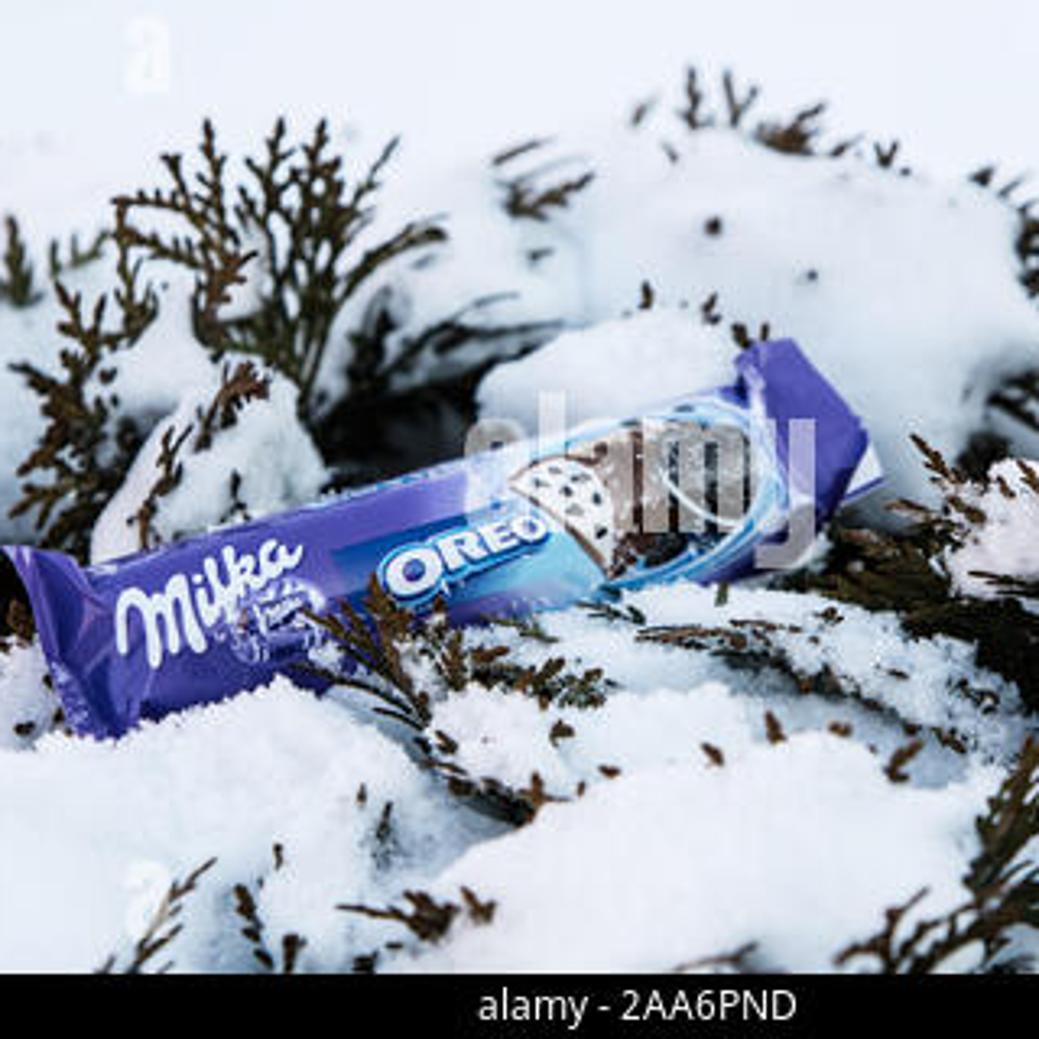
(1) depth from camera for the oreo logo
[centimetres] Number only.
Solution: 26.5
(2) Say how far the purple wrapper at (x=462, y=543) is from the oreo logo at (x=456, y=556). [centimetres] Number only.
Solution: 0.3
(3) I'm wondering how far point (x=975, y=196) is from point (x=53, y=699). [centimetres] Number only.
Solution: 20.3
(4) Please estimate how far point (x=92, y=621) lies from point (x=751, y=852). [centimetres] Number only.
Solution: 11.6
(5) Is point (x=975, y=196) less than 17 cm from the camera? Write 1 for yes and 0 for no.
Solution: 0
(6) quick q: the purple wrapper under 14 cm from the cam? Write 1 for yes and 0 for no.
Solution: 0
